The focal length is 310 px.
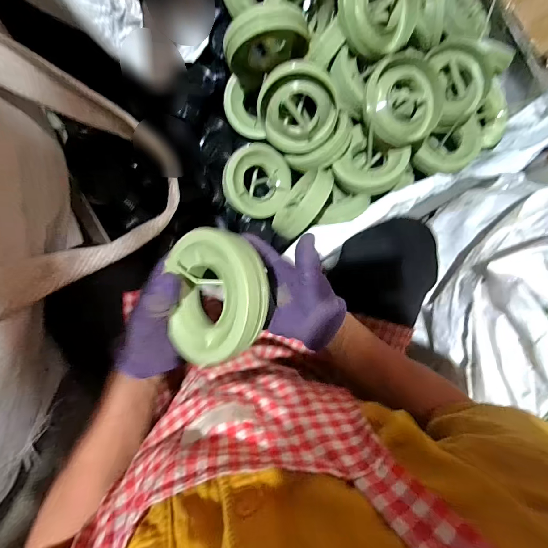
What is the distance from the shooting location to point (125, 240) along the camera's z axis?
1.397 feet

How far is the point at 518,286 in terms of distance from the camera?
0.434 meters

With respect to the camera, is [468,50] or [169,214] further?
[468,50]

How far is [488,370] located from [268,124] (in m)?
0.545

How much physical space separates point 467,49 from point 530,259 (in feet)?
1.272

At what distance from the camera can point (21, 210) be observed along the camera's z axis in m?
0.365

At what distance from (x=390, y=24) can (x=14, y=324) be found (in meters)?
0.688

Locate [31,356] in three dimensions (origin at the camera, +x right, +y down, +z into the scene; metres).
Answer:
(-0.298, 0.101, 0.385)

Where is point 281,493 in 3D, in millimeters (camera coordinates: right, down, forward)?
(5, 147, 211)

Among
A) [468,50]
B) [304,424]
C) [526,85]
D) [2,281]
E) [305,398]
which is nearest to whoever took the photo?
[304,424]

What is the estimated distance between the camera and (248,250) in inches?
11.83

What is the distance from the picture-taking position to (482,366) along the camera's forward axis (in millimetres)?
494

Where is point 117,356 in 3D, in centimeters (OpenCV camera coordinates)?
(-16.6, 8.8, 33.2)

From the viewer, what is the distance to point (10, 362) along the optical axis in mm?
349

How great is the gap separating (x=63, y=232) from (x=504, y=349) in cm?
68.2

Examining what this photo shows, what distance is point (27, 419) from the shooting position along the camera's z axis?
15.88 inches

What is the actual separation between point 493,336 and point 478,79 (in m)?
0.452

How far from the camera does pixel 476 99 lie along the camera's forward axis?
1.905 ft

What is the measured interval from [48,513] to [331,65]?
0.670 metres

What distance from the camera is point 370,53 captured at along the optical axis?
509 millimetres

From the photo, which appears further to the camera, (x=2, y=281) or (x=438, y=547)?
(x=2, y=281)

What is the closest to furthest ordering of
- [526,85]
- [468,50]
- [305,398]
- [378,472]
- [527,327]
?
1. [378,472]
2. [305,398]
3. [527,327]
4. [468,50]
5. [526,85]

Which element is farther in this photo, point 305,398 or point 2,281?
point 2,281
